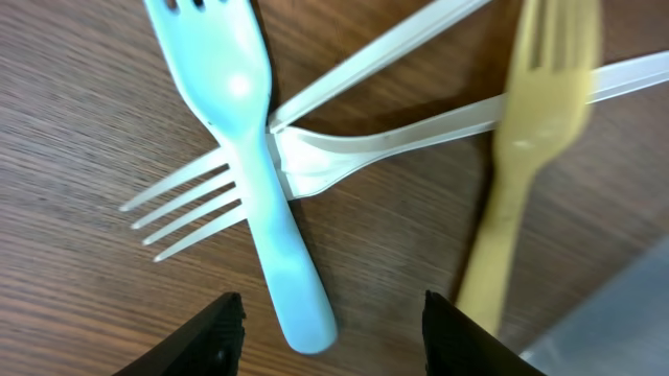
Roughly how much farther back than point (278, 155) is point (364, 347)? Measure in m. 0.057 m
From the camera's point of view, how much farther is point (599, 242) than point (425, 166)? Measure in m. 0.025 m
For this image, determine the depth of point (166, 195). Measure in m. 0.114 m
If you measured straight from point (364, 347) to point (599, 242) with a ruler, what would you get? Measure in m. 0.113 m
Depth estimate for point (387, 277), please. Measure in m. 0.141 m
How far from the camera would you say point (347, 284) is? Measure in m. 0.141 m
Work out how far point (425, 166) is from point (166, 195). Measure in m. 0.089 m
